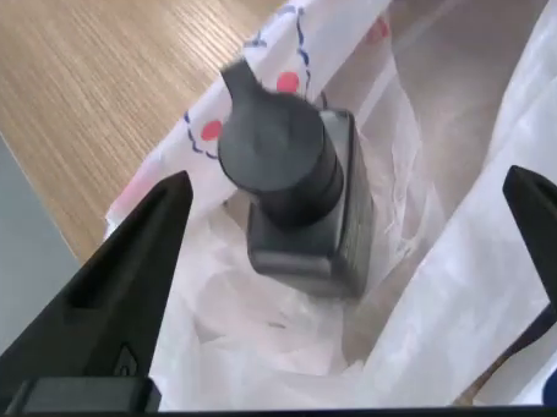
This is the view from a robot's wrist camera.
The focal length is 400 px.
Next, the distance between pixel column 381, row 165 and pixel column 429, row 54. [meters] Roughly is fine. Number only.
0.07
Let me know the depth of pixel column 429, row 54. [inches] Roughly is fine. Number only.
8
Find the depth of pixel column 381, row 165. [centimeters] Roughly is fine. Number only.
20
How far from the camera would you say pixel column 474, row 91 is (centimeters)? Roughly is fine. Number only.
20
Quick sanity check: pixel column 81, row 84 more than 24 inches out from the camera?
no
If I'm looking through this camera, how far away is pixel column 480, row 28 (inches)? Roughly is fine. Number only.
8
